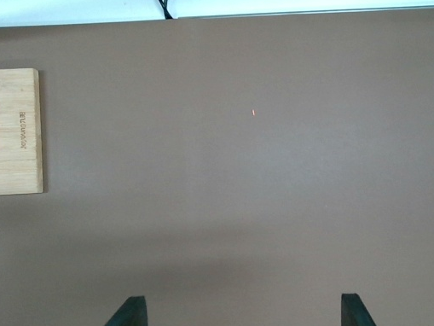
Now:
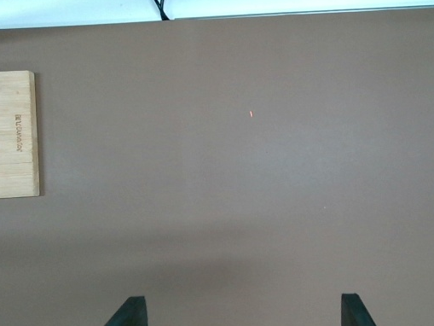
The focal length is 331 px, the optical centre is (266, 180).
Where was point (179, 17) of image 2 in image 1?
[182, 16]
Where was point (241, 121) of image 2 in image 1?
[244, 120]
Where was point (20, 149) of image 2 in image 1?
[24, 146]
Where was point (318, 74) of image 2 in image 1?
[320, 74]
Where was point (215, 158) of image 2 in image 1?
[217, 156]
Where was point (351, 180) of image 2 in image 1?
[353, 179]
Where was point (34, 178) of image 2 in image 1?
[38, 175]
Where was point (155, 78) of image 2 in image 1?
[158, 77]
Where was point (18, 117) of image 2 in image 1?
[22, 114]
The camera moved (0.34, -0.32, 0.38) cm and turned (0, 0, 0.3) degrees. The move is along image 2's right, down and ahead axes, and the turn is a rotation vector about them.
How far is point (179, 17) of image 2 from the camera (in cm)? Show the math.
Match in image 1: (182, 16)
Lens distortion: small
With the camera's turn undone = (182, 16) rotated by (0, 0, -0.3) degrees = (181, 16)
Shift in x = 181 − 179 = 2 px, too small to triangulate
Depth ≈ 64.6 cm
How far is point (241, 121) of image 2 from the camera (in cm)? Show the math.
Match in image 1: (244, 120)
Lens distortion: small
With the camera's turn undone = (244, 120) rotated by (0, 0, -0.3) degrees = (244, 120)
Shift in x = 244 − 241 = 3 px, too small to triangulate
Depth ≈ 64.3 cm
